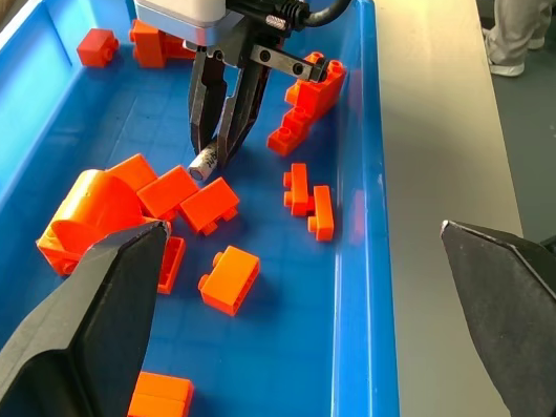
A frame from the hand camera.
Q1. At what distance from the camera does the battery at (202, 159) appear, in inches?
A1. approximately 9.8 inches

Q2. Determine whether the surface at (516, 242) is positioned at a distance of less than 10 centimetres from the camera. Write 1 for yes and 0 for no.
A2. 1

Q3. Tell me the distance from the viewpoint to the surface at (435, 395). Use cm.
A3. approximately 19.9 centimetres

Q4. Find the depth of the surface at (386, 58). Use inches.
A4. approximately 14.1 inches

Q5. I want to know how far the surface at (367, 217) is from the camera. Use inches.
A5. approximately 7.3 inches

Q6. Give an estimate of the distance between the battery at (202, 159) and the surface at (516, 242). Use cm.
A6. approximately 19.7 centimetres

